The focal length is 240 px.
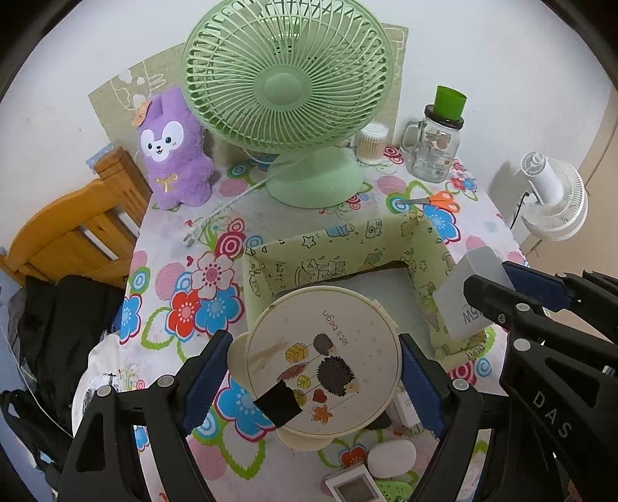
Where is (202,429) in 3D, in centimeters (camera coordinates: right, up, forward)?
(-13.2, -19.3, 21.6)

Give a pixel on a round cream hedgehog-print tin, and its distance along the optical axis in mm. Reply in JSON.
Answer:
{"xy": [321, 367], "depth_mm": 100}

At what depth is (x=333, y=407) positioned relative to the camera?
0.09 m

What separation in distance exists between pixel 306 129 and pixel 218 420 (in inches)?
13.45

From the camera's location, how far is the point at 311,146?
10.34 inches

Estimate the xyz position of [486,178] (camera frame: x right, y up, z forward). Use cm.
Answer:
(58.5, 30.5, 59.1)

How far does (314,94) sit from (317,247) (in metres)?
0.15

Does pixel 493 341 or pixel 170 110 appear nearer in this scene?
pixel 493 341

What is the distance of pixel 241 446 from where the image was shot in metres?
0.21

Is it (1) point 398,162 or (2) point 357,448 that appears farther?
(1) point 398,162

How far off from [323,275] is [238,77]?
0.750 ft

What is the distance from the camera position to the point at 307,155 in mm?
348

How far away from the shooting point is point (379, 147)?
0.39m

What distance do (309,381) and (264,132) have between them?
9.23 inches

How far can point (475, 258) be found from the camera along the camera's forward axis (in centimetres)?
12.5

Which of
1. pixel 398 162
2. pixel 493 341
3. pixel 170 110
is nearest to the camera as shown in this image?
pixel 493 341

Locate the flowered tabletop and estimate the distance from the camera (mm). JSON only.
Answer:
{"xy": [182, 278], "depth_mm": 320}

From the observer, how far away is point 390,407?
0.742 feet

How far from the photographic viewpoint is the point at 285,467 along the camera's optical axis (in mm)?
196
